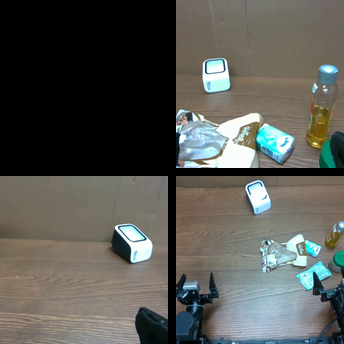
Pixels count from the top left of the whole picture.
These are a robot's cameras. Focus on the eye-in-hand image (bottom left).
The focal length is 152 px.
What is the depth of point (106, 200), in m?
0.546
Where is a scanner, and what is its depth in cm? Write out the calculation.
Location: (132, 243)
Opposite edges: (113, 231), (149, 257)
Size in the image = sqrt((149 - 113)**2 + (257 - 231)**2) = 44 px
True size ~ 14.1 cm
Depth = focal length * true size / size in the image = 152 * 14.1 / 44 = 48.7 cm
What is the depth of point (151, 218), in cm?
56.9
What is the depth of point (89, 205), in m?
0.558
